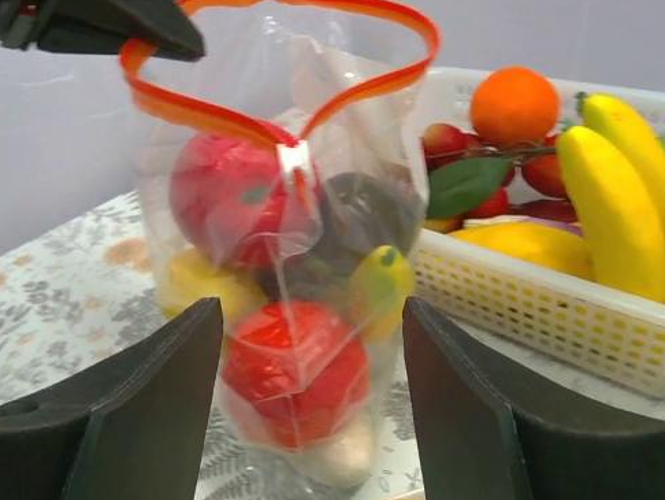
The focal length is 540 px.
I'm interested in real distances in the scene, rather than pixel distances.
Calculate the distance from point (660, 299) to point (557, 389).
24.3 centimeters
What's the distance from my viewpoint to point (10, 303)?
51.3 centimeters
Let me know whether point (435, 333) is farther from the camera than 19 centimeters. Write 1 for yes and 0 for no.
0
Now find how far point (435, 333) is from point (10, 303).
52.3 centimeters
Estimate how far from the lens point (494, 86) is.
46.3 centimeters
